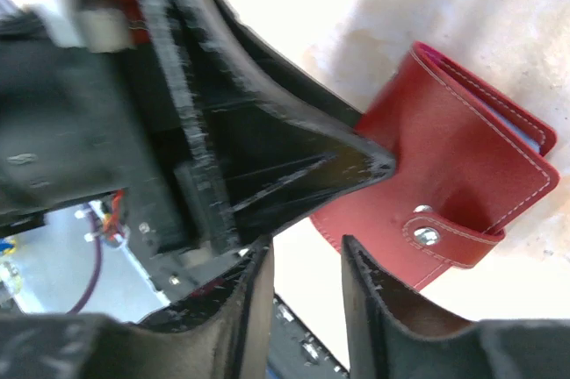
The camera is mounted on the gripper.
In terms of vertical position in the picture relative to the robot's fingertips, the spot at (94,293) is further down.
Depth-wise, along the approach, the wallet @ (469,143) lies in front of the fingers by 3 cm.
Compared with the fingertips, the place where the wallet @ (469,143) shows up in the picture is higher.
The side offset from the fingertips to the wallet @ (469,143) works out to 6 cm right.
